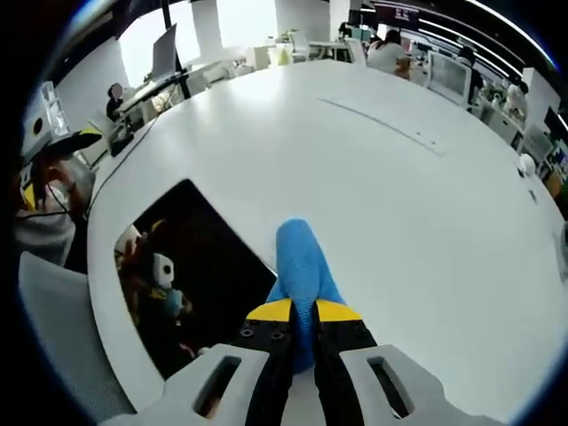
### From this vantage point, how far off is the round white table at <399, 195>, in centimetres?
About 19.5 cm

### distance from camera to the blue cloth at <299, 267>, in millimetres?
About 117 mm

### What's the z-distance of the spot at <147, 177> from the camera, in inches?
About 9.8 in

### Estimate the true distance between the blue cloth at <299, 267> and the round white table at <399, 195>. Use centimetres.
About 15.5 cm

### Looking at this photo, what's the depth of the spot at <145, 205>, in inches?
About 8.4 in

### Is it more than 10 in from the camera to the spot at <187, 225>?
No

